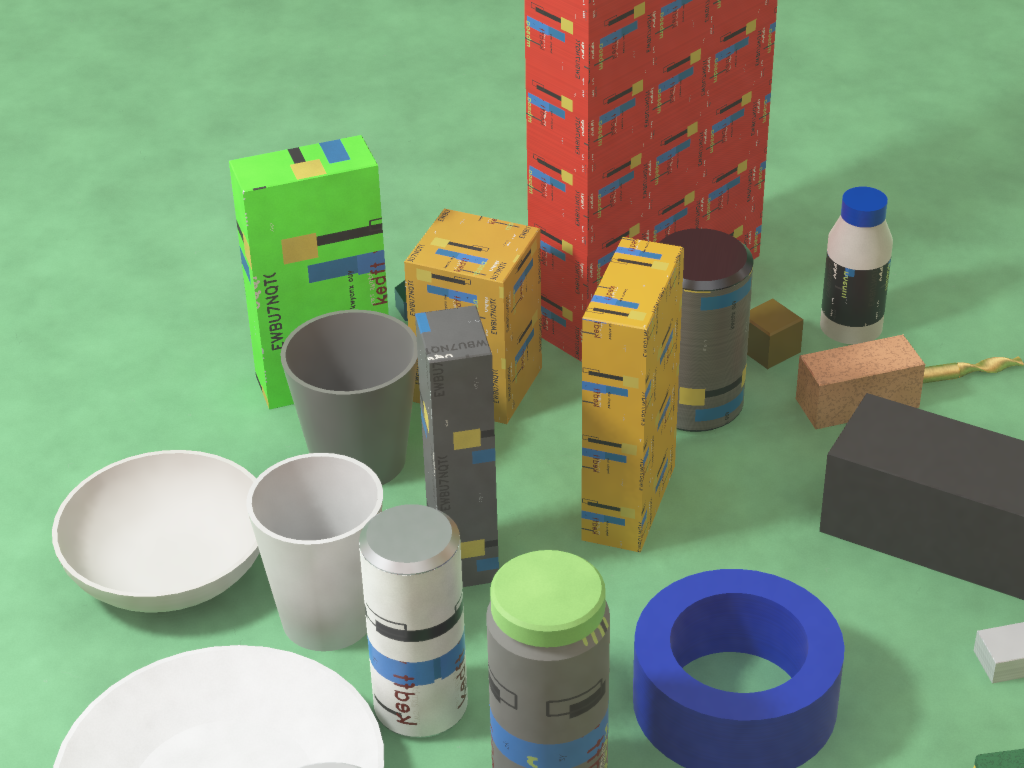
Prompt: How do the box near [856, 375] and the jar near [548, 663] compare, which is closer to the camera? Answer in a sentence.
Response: The jar is nearer the lens.

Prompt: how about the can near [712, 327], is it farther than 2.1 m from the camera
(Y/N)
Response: N

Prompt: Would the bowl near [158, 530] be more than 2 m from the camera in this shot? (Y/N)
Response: N

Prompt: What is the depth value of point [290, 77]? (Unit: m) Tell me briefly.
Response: 1.69 m, roughly.

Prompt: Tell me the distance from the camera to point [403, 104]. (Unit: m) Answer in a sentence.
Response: The camera is 1.66 m from point [403, 104].

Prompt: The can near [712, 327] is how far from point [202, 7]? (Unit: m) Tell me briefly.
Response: 0.73 m or so.

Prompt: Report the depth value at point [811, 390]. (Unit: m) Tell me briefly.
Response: Roughly 1.32 m.

